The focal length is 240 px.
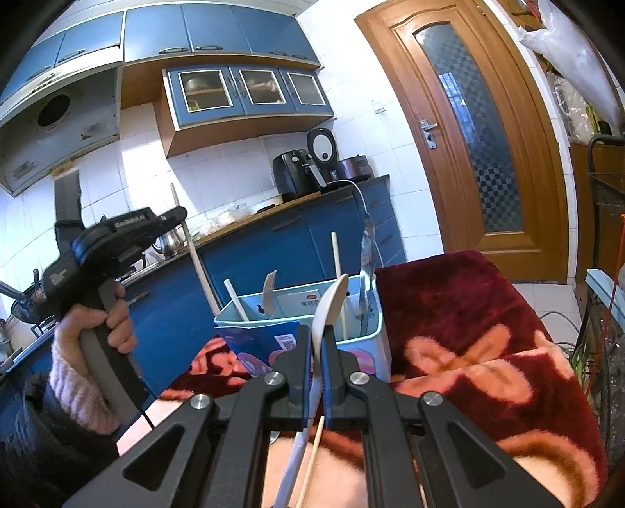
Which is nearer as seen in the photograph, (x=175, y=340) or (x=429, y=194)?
(x=175, y=340)

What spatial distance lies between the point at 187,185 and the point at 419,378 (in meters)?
1.356

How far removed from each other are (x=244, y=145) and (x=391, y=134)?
938mm

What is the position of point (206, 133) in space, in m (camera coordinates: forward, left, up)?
(0.999, 0.550, 0.709)

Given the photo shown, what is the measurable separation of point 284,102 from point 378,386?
1514mm

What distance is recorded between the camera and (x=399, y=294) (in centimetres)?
39.4

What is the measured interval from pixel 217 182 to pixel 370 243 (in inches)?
50.75

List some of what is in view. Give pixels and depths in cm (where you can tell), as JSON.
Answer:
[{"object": "pale blue utensil bin", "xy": [362, 332]}, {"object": "thin wooden stick", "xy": [312, 460], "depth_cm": 16.4}, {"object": "white fork", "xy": [270, 290], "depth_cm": 28.2}, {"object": "taller stick", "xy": [336, 254]}, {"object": "dark red blanket", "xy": [488, 352], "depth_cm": 21.3}, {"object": "white spoon", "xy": [332, 300], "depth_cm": 13.1}]

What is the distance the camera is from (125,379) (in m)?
0.133

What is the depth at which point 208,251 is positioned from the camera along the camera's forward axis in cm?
73.7

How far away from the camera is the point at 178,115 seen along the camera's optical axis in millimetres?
785

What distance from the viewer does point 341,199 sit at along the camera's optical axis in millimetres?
1165

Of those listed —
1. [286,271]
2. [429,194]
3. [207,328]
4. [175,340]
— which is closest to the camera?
[175,340]

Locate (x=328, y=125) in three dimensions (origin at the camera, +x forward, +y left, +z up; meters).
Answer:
(1.540, -0.115, 1.084)

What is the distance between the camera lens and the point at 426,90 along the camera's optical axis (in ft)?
3.121

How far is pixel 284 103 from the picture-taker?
3.816 feet

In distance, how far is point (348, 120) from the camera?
1.421 metres

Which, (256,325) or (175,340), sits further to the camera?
(175,340)
